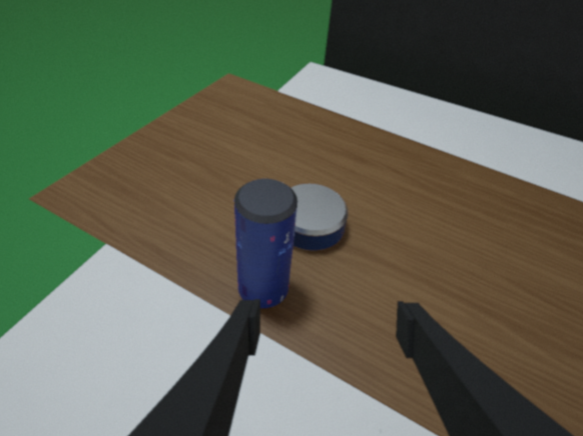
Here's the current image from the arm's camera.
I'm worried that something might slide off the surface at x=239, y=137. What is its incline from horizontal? About 0 deg
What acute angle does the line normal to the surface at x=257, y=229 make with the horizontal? About 0 deg
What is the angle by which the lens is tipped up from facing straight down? About 44 deg
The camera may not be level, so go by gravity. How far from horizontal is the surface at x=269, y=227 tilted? About 89 deg
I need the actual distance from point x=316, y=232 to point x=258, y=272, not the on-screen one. About 4.1 inches
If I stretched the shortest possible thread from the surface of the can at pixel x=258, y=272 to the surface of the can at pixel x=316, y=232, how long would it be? About 1.5 inches
